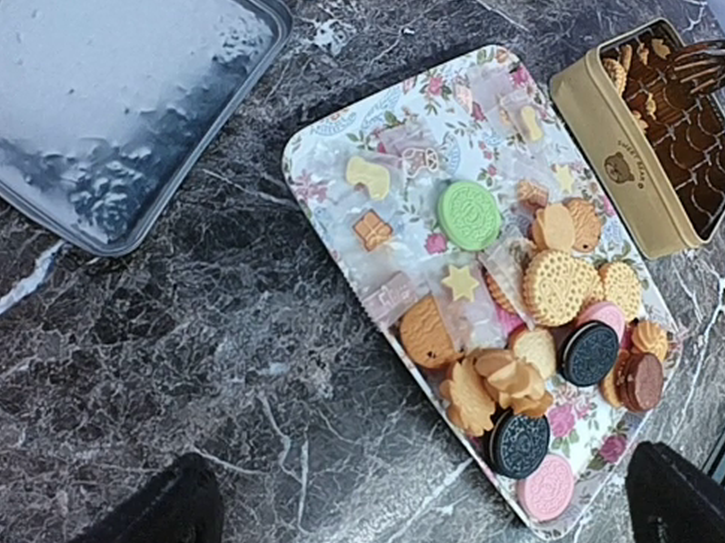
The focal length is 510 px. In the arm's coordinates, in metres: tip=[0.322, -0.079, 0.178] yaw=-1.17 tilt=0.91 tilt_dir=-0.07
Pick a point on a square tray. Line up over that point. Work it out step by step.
Square tray: pixel (106, 44)
Where the gripper would land: (256, 429)
Offset right in the picture ≈ -0.108 m
Offset up in the picture ≈ 0.191 m
Picture right, in the arm's axes = (cos(yaw), sin(yaw)) = (cos(-1.17), sin(-1.17)) = (0.390, -0.921)
Picture up, in the arm's axes = (-sin(yaw), cos(yaw)) = (0.921, 0.390)
Move = offset right × picture right + offset up × picture up = -0.108 × (0.390, -0.921) + 0.191 × (0.921, 0.390) = (0.134, 0.174) m
Goal = tip + move = (0.322, -0.079) + (0.134, 0.174) = (0.456, 0.095) m
Length of the move = √(0.134² + 0.174²) = 0.220 m
Lined up already (within 0.02 m)? 0.220 ≥ 0.02, so no
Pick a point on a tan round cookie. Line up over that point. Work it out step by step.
Tan round cookie: pixel (622, 284)
Where the gripper would land: (256, 429)
Offset right in the picture ≈ 0.259 m
Offset up in the picture ≈ 0.092 m
Picture right, in the arm's axes = (cos(yaw), sin(yaw)) = (cos(-1.17), sin(-1.17)) = (0.390, -0.921)
Picture up, in the arm's axes = (-sin(yaw), cos(yaw)) = (0.921, 0.390)
Move = offset right × picture right + offset up × picture up = 0.259 × (0.390, -0.921) + 0.092 × (0.921, 0.390) = (0.186, -0.203) m
Goal = tip + move = (0.322, -0.079) + (0.186, -0.203) = (0.508, -0.282) m
Length of the move = √(0.186² + (-0.203)²) = 0.275 m
Lined up already (within 0.02 m)? 0.275 ≥ 0.02, so no
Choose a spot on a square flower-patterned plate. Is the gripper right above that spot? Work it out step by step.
Square flower-patterned plate: pixel (438, 103)
Where the gripper would land: (256, 429)
Offset right in the picture ≈ 0.104 m
Offset up in the picture ≈ 0.205 m
Picture right, in the arm's axes = (cos(yaw), sin(yaw)) = (cos(-1.17), sin(-1.17)) = (0.390, -0.921)
Picture up, in the arm's axes = (-sin(yaw), cos(yaw)) = (0.921, 0.390)
Move = offset right × picture right + offset up × picture up = 0.104 × (0.390, -0.921) + 0.205 × (0.921, 0.390) = (0.229, -0.016) m
Goal = tip + move = (0.322, -0.079) + (0.229, -0.016) = (0.551, -0.095) m
Length of the move = √(0.229² + (-0.016)²) = 0.230 m
Lined up (within 0.02 m)? 0.230 ≥ 0.02, so no
